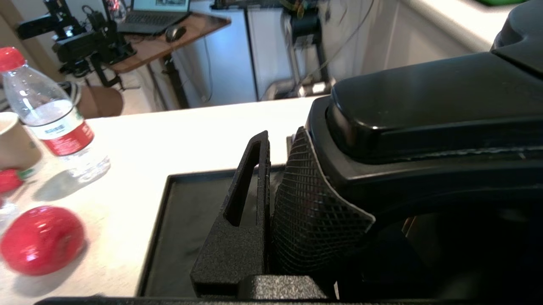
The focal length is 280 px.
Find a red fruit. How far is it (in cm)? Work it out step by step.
Location: (44, 236)
Edge pixels: (21, 214), (63, 267)
Size in the image = √((63 - 21)² + (267 - 214)²) = 68 px
Actual size ≈ 7.8 cm
Distance = focal length · actual size / size in the image = 280 · 7.8 / 68 = 32.1 cm
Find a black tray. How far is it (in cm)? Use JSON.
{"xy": [195, 191], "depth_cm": 41.6}
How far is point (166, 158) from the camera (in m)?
0.482
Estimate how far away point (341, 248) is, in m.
0.068
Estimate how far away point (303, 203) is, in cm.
6.8
